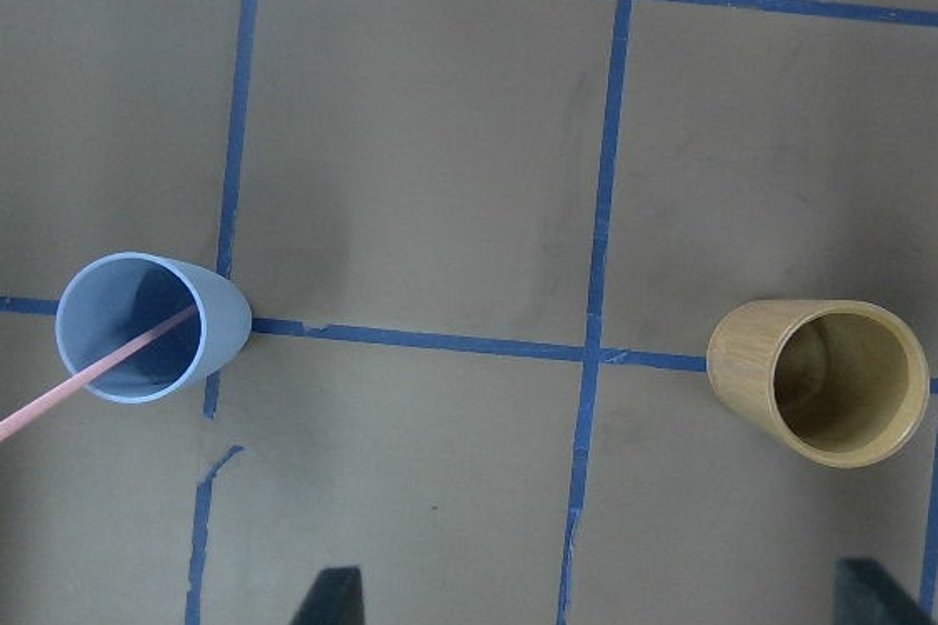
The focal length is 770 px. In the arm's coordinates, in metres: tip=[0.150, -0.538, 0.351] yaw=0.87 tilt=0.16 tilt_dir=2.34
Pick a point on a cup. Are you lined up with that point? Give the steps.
Cup: at (215, 317)
Where the gripper would land: (553, 421)
Error right in the image ≈ -0.183 m
Error up in the image ≈ 0.068 m
Image right, in the arm's axes = (cos(yaw), sin(yaw)) = (cos(0.87), sin(0.87)) = (0.645, 0.764)
Image up, in the arm's axes = (-sin(yaw), cos(yaw)) = (-0.764, 0.645)
Move = error right · image right + error up · image up = -0.183 · (0.645, 0.764) + 0.068 · (-0.764, 0.645) = (-0.170, -0.096) m
Goal = tip + move = (0.150, -0.538) + (-0.170, -0.096) = (-0.020, -0.634) m
Length of the move = √((-0.170)² + (-0.096)²) = 0.195 m
Lined up (within 0.02 m)? 0.195 ≥ 0.02, so no
